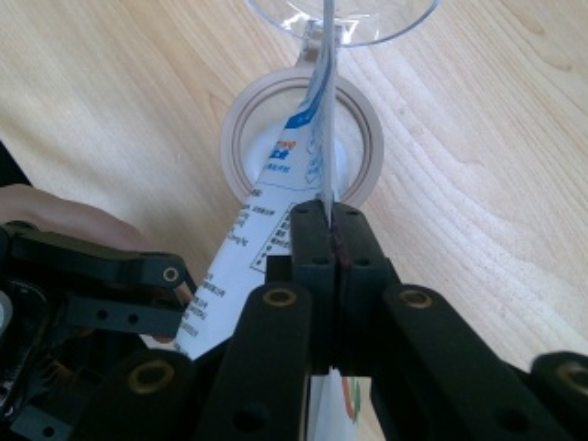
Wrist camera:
Between the point at <239, 386> and the point at <504, 245>, the nearer to the camera turns out to be the point at <239, 386>.
The 3D distance between the point at <239, 386> and the point at <489, 228> comes to 27.5 cm.
The camera is separated from the point at <136, 107> by 28.3 cm.
The photo places the point at <54, 35> at a depth of 28.3 cm.
